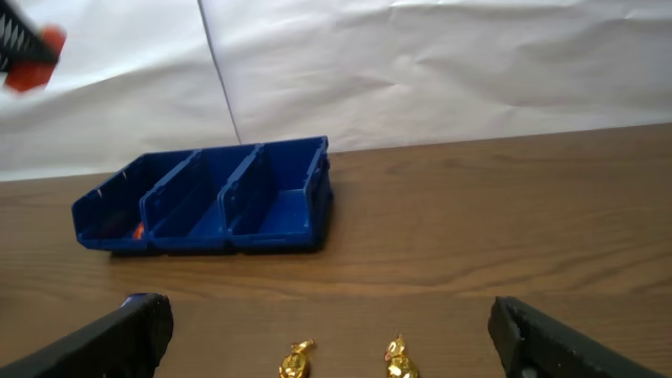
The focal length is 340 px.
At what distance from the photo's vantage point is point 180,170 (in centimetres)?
44.6

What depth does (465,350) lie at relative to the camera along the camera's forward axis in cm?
26.3

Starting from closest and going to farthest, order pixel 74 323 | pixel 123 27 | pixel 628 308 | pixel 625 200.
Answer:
1. pixel 628 308
2. pixel 74 323
3. pixel 625 200
4. pixel 123 27

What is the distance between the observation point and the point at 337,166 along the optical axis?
57.6 cm

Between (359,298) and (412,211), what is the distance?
15.2 centimetres

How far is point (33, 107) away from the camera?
64.7cm

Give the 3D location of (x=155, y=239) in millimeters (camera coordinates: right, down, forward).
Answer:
(-205, 55, 394)

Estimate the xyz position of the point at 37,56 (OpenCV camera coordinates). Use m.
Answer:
(-0.250, -0.115, 0.288)

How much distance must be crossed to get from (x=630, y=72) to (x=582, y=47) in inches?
3.17

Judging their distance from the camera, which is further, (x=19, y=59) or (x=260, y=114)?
(x=260, y=114)

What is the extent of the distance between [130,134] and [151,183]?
0.19 metres

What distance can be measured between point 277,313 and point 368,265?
10.4 cm

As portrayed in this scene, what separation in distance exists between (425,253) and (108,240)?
37.2 cm

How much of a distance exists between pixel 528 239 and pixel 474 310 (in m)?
0.12

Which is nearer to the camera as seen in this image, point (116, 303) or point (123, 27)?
point (116, 303)

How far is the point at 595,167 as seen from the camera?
0.45 m

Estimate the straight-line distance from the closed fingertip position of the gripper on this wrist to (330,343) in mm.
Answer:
210

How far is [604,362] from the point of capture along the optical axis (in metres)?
0.06

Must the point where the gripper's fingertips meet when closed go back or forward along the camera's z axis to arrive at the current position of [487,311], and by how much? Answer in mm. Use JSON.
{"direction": "forward", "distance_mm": 191}

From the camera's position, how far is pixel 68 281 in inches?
16.28

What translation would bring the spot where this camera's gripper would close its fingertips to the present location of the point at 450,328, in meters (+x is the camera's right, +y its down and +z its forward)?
(0.096, 0.081, 0.183)

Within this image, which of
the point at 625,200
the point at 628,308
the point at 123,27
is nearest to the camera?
the point at 628,308

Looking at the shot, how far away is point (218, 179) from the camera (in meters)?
0.52

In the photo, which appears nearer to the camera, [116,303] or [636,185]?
[116,303]

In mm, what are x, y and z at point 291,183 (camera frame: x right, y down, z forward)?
(-63, -14, 510)

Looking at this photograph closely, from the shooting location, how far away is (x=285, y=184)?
1.679 ft

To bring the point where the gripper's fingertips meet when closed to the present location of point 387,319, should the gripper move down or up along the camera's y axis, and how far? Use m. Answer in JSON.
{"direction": "down", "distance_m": 0.080}
